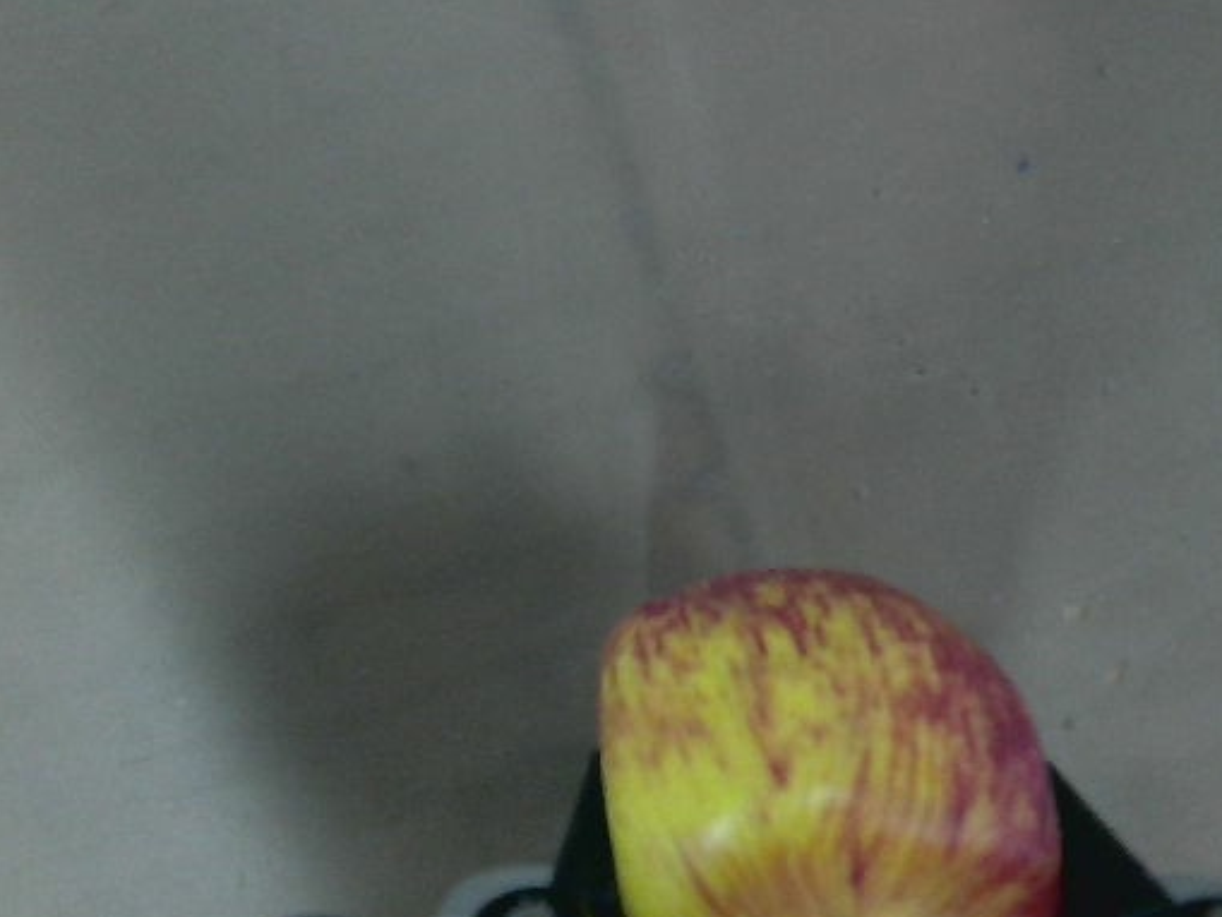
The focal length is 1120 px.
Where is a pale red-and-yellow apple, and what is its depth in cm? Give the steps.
Pixel: (831, 807)
Edges: (606, 800), (1052, 800)
Size in pixels = 1052 - 606 = 446 px
Real size ~ 4.9 cm
Depth = focal length * real size / size in pixels = 1120 * 4.9 / 446 = 12.3 cm
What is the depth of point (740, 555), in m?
0.20
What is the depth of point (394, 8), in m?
0.18
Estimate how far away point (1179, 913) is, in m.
0.11
